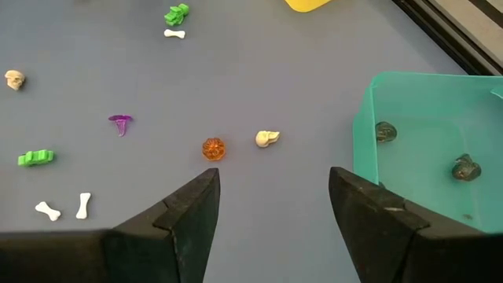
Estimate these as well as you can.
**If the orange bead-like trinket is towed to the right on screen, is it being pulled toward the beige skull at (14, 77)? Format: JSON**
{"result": "no"}

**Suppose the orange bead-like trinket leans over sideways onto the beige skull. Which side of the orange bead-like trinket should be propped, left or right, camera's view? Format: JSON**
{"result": "left"}

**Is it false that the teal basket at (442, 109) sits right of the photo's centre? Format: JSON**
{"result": "no"}

